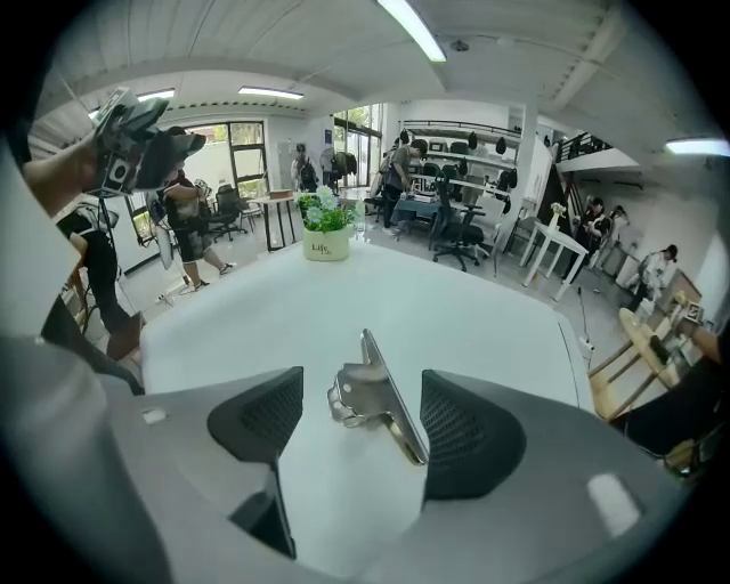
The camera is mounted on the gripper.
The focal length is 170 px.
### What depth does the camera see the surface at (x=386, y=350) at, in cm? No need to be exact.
24 centimeters.

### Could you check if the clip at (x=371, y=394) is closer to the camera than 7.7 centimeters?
No

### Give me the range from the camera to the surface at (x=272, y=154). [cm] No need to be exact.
Estimated at 371 centimeters.

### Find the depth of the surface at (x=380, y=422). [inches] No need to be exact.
Looks like 6 inches.

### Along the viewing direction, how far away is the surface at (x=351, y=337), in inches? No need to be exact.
It's roughly 10 inches from the lens.

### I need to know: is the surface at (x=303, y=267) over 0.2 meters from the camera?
Yes

